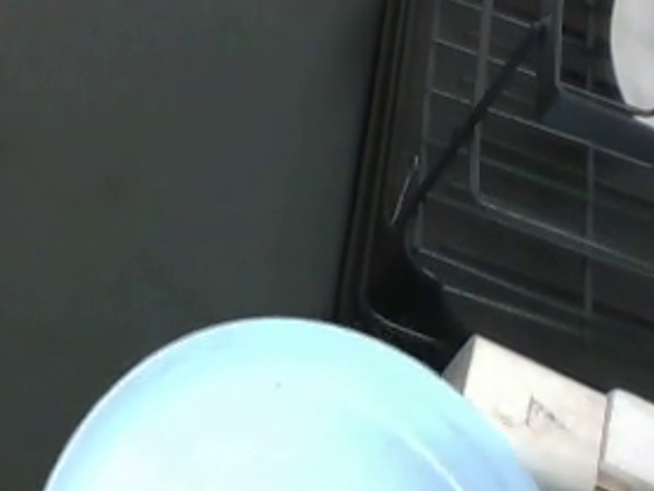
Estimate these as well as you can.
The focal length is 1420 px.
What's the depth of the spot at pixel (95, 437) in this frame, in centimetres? Its depth is about 39.5 centimetres.
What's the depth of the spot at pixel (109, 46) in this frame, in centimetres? Its depth is about 57.0 centimetres.
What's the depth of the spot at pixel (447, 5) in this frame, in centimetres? Its depth is about 63.4 centimetres.
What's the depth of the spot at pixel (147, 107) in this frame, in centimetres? Its depth is about 55.6 centimetres.
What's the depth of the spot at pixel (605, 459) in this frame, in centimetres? Its depth is about 48.5 centimetres.
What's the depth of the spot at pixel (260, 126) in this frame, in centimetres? Its depth is about 57.4 centimetres.
